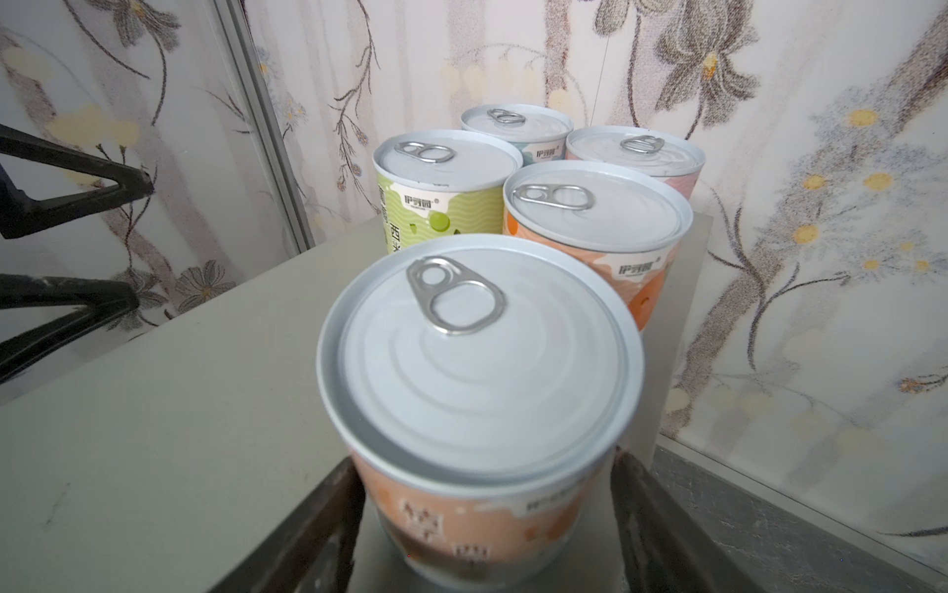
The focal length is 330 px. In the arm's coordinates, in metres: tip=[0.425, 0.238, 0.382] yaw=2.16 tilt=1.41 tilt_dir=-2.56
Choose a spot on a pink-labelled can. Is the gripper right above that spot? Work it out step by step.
Pink-labelled can: pixel (666, 157)
Going straight down, the gripper lands at: (483, 475)
Error right in the picture ≈ 0.101 m
Error up in the picture ≈ 0.140 m
Picture right, in the arm's axes = (cos(yaw), sin(yaw)) = (cos(2.16), sin(2.16)) = (-0.556, 0.831)
Picture up, in the arm's axes = (-sin(yaw), cos(yaw)) = (-0.831, -0.556)
Move = error right × picture right + error up × picture up = 0.101 × (-0.556, 0.831) + 0.140 × (-0.831, -0.556) = (-0.172, 0.006) m
Goal = tip + move = (0.425, 0.238) + (-0.172, 0.006) = (0.253, 0.244) m
Length of the move = √((-0.172)² + 0.006²) = 0.172 m
Lined up (within 0.02 m)? 0.172 ≥ 0.02, so no
